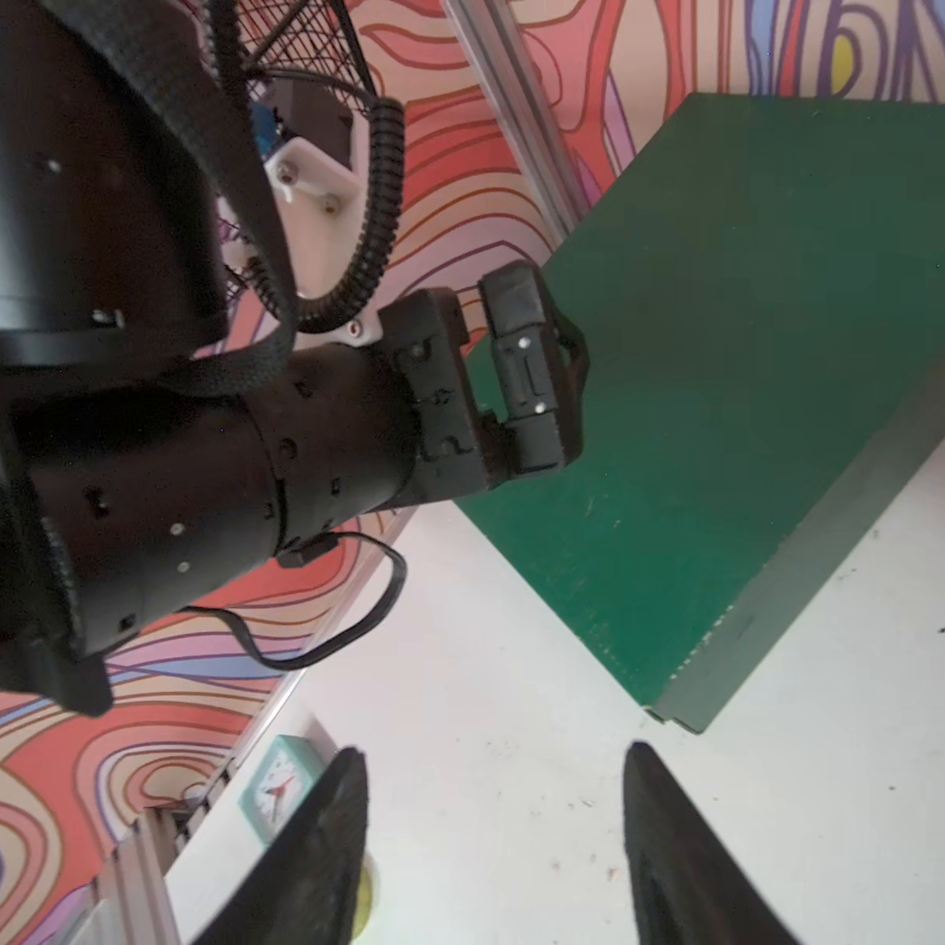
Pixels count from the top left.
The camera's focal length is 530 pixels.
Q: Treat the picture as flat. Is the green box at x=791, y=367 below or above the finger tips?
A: above
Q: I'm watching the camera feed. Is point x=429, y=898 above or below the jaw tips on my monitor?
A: below
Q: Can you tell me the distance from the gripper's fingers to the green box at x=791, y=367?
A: roughly 25.3 cm
